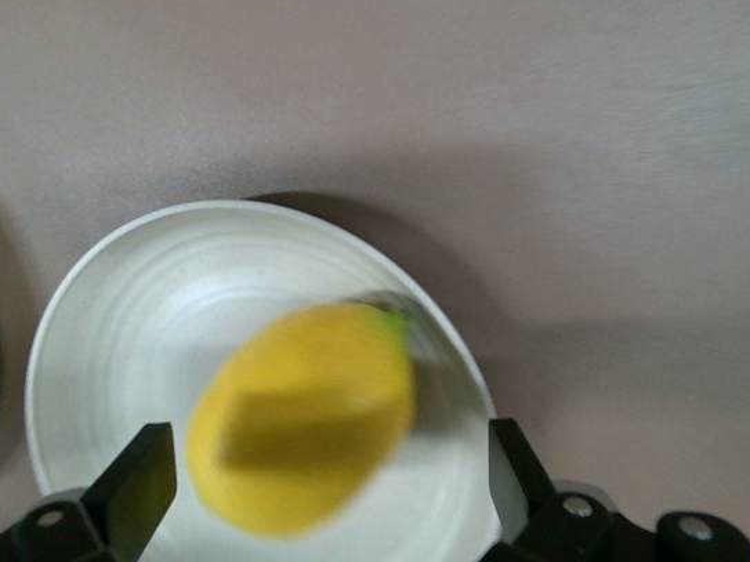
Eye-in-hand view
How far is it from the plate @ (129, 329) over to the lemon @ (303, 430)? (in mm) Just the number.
100
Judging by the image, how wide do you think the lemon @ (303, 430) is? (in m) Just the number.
0.055
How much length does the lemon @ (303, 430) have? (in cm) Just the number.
8.1
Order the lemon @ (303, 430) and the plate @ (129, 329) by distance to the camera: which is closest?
lemon
